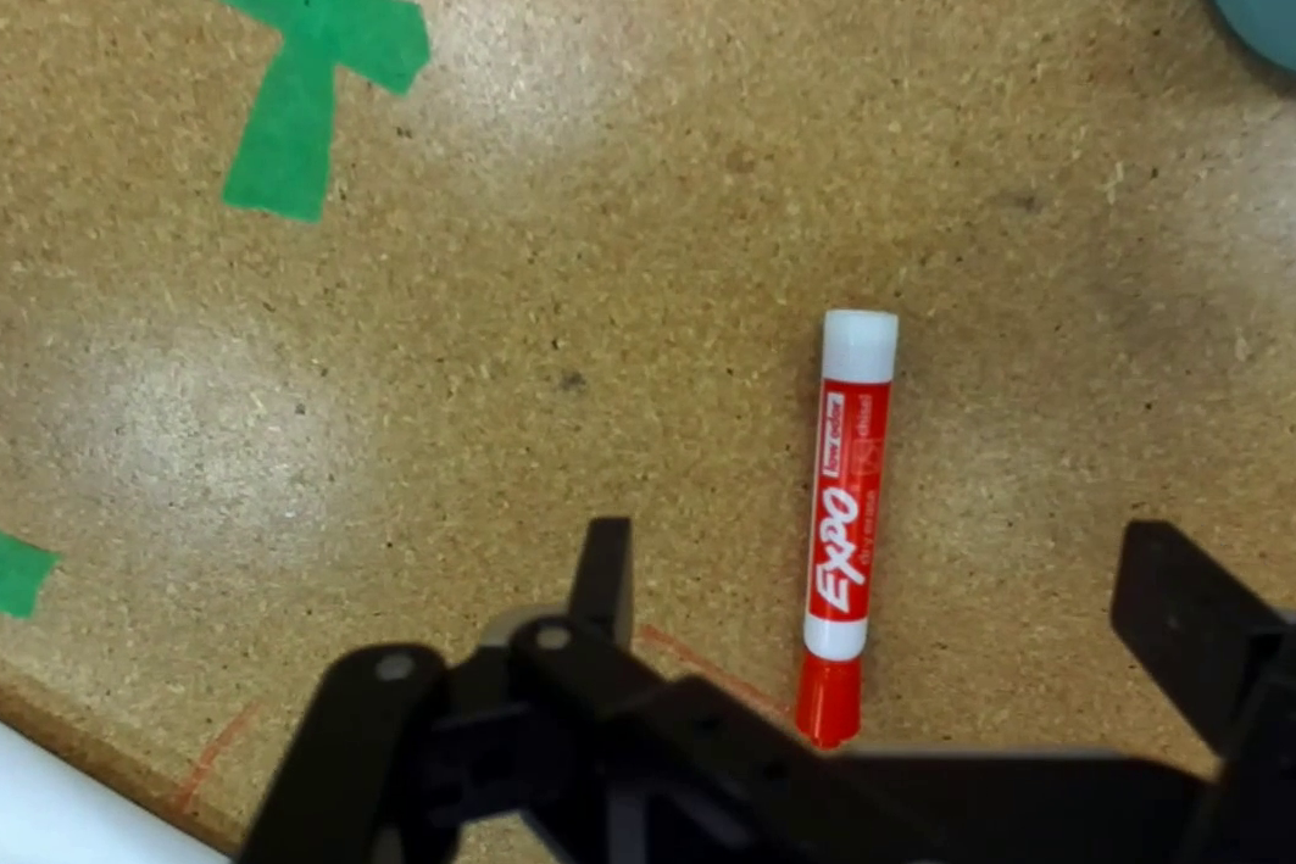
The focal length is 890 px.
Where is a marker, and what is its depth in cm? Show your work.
Location: (846, 500)
Endpoints: (815, 527), (876, 531)
Span in the image = sqrt((876 - 815)^2 + (531 - 527)^2) = 61 px
Actual span ≈ 1.6 cm
Depth = focal length * actual span / span in the image = 890 * 1.6 / 61 = 23.3 cm
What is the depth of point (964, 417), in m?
0.25
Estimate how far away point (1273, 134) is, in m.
0.23
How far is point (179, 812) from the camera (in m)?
0.26
